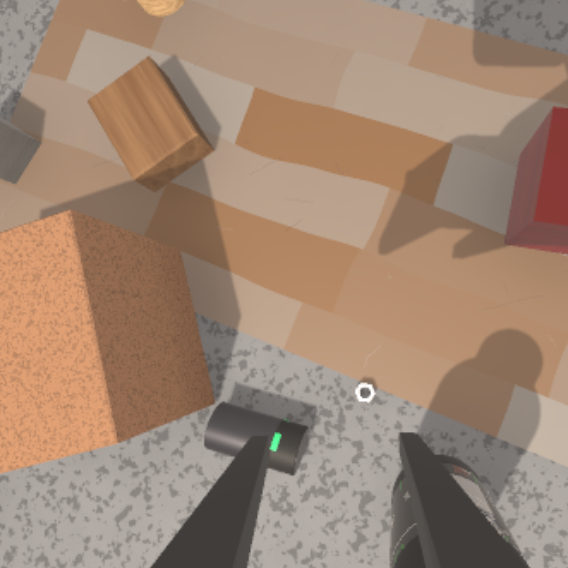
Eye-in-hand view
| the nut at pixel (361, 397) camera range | 22.5 centimetres |
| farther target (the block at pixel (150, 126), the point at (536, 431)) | the block at pixel (150, 126) |
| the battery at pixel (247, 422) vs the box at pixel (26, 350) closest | the box |
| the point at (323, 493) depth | 23.2 centimetres |
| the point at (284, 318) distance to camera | 24.7 centimetres |
